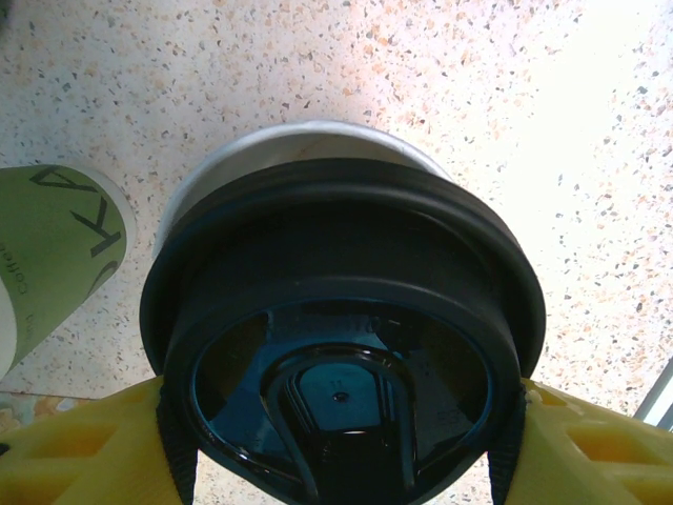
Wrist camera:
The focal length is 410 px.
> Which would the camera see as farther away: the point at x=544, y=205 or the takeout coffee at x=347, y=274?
the point at x=544, y=205
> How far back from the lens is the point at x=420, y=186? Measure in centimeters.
approx. 7.4 centimeters
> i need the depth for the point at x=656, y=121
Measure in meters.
approx. 0.182 meters
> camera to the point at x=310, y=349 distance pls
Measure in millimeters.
approx. 76 millimeters
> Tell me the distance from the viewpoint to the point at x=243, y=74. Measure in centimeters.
approx. 19.0 centimeters
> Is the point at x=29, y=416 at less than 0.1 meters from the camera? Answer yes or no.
no
